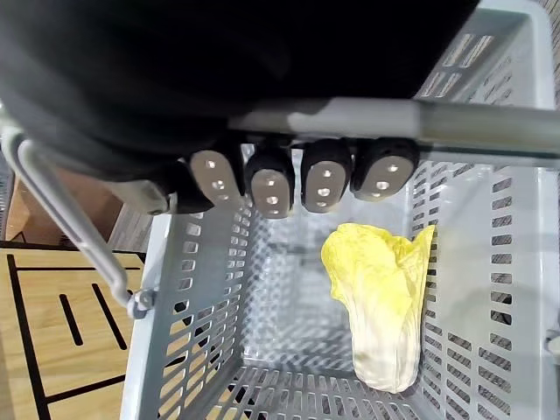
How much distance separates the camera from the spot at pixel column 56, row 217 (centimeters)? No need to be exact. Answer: 9
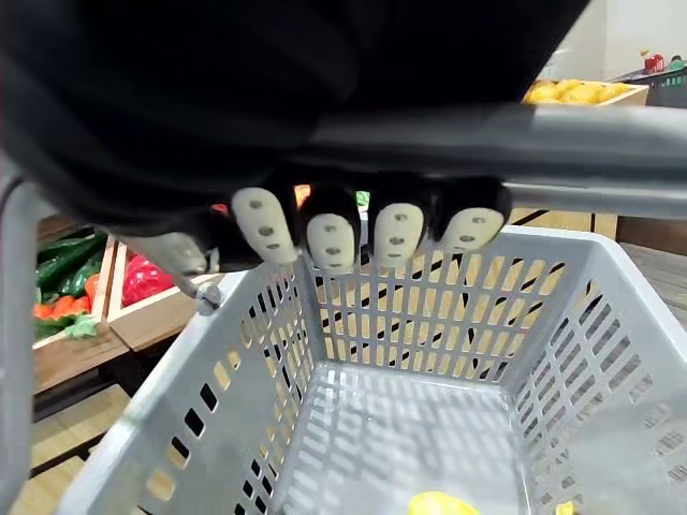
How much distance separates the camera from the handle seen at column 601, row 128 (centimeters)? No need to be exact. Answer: 6
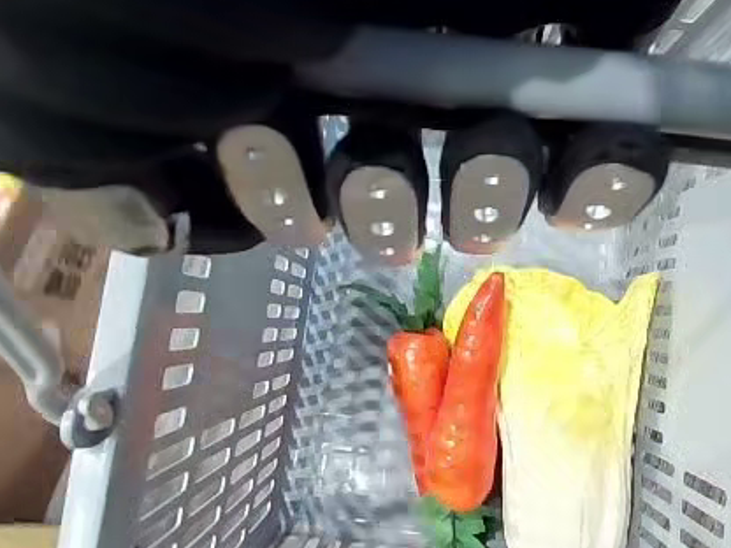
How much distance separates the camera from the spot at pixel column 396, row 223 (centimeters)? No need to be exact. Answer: 8
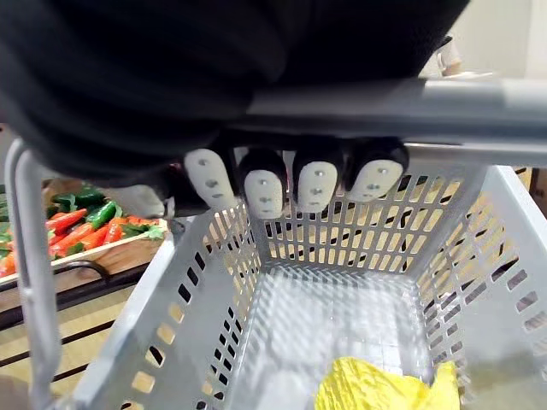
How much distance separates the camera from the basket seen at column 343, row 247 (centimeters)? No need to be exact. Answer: 36
